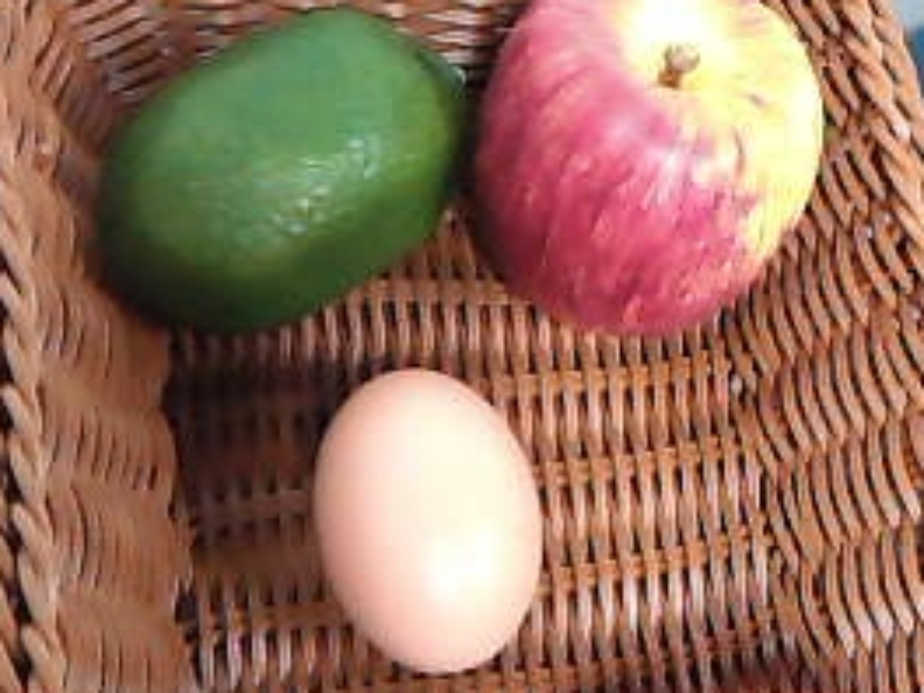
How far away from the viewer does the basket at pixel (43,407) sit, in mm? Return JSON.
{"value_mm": 280}

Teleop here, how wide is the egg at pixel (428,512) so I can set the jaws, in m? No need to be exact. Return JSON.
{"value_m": 0.04}

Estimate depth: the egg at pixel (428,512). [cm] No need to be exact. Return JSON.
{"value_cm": 30}

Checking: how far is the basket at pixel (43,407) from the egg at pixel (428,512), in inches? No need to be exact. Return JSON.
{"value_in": 3}

